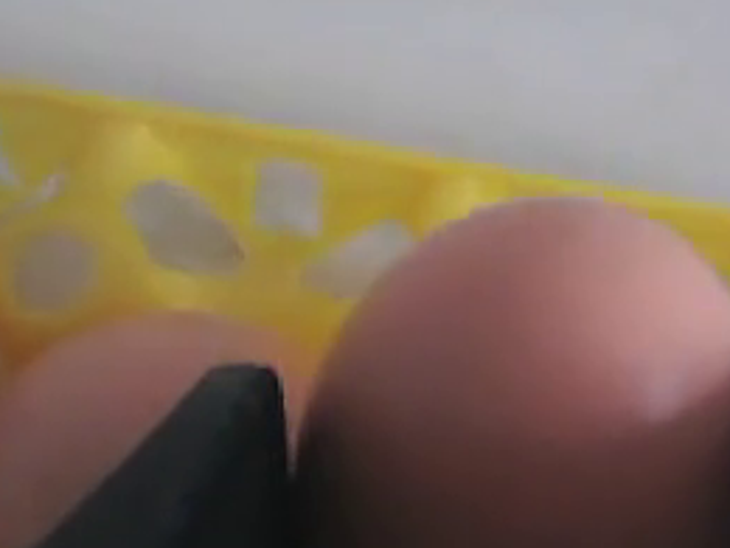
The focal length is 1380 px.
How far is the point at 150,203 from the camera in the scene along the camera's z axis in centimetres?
21.3

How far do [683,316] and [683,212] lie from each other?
0.09 metres

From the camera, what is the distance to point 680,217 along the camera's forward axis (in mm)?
198

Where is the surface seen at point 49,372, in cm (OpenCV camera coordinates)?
(-3.3, 1.0, 15.3)

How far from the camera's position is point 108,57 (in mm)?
231

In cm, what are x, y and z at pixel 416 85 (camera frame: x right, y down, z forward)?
(0.9, -3.1, 23.2)

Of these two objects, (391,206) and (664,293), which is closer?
(664,293)

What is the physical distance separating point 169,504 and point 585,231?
0.143ft

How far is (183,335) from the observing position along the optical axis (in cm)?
15.7

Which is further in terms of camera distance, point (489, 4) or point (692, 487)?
point (489, 4)

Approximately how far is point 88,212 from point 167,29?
5.8 centimetres

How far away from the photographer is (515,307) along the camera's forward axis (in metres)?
0.11

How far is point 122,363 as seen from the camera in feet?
0.49

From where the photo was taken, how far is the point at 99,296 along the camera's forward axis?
177mm

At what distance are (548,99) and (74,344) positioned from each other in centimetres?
10.4

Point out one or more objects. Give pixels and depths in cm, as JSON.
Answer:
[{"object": "tray", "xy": [192, 161], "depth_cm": 19.4}]

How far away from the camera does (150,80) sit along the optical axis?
0.23 metres

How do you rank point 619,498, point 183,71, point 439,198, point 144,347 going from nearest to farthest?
1. point 619,498
2. point 144,347
3. point 439,198
4. point 183,71
